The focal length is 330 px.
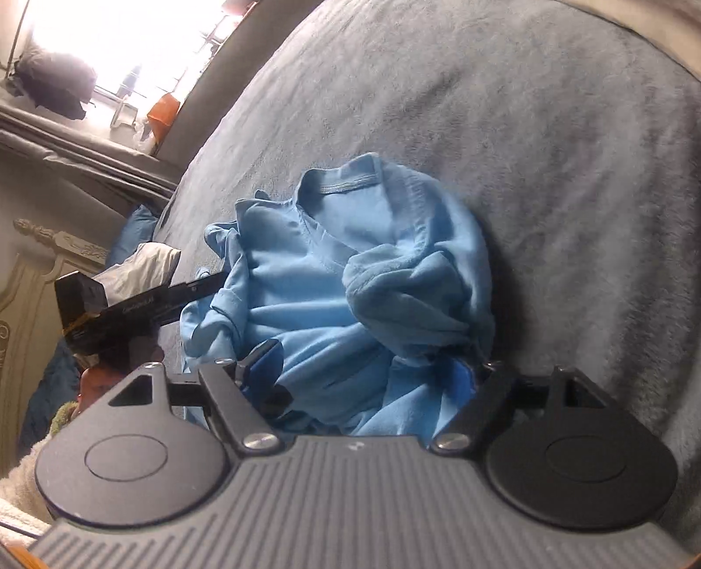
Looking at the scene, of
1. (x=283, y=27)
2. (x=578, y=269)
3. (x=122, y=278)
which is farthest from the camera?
(x=283, y=27)

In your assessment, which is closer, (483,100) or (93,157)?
(483,100)

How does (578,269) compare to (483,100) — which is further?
(483,100)

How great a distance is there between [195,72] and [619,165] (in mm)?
2526

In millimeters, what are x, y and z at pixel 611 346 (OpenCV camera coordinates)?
(97, 28, 95)

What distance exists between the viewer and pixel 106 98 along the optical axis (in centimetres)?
170.1

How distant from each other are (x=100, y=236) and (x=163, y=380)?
6.044 ft

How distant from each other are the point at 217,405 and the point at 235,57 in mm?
1635

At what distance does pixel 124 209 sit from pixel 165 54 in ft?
4.07

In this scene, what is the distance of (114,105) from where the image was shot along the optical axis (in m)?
1.76

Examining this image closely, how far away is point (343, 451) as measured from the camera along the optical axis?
0.05m

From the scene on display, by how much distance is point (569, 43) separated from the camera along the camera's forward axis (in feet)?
0.46

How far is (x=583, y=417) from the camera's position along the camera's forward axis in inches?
2.18

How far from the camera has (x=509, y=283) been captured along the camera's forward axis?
136mm

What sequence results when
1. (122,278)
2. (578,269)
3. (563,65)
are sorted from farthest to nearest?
(122,278) → (563,65) → (578,269)

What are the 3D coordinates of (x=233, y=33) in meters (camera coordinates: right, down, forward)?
(-0.565, -1.094, 1.111)

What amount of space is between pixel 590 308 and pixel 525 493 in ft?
0.32

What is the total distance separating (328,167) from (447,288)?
0.642 feet

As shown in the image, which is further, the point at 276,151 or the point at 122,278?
the point at 122,278

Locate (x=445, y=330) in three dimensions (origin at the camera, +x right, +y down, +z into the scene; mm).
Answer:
(32, 20, 114)

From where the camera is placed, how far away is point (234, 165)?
523 mm

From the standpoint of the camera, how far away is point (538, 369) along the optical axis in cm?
11.5

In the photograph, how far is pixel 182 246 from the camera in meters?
0.62
